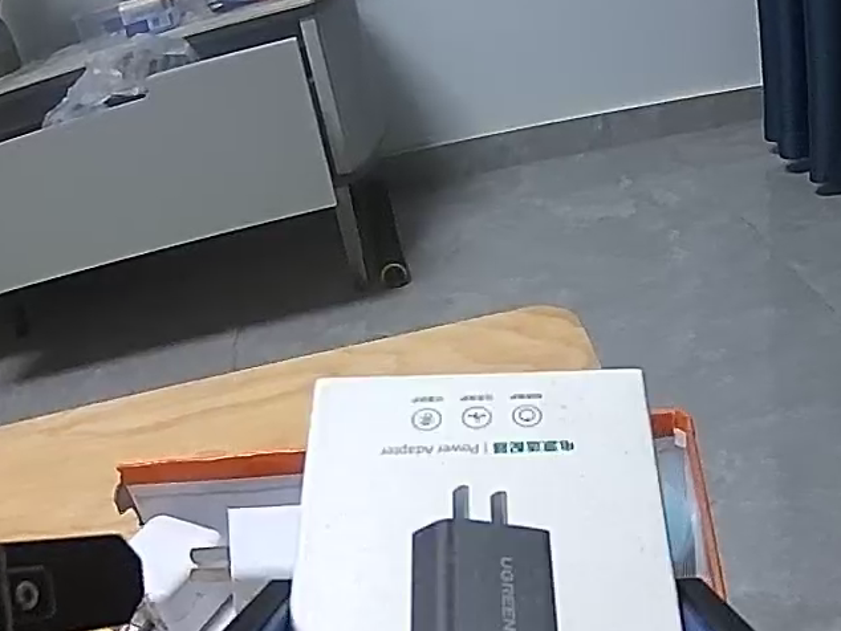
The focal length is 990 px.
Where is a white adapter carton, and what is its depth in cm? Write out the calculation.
Position in the image: (482, 590)
Edge pixels: (292, 614), (677, 602)
Span in pixels = √((677 − 292)² + (614 − 602)²) = 385 px
Actual span ≈ 5.2 cm
Depth = focal length × actual span ÷ span in pixels = 990 × 5.2 ÷ 385 = 13.4 cm
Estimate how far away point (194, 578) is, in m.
0.360
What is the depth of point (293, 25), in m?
1.291
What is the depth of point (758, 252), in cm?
141.5
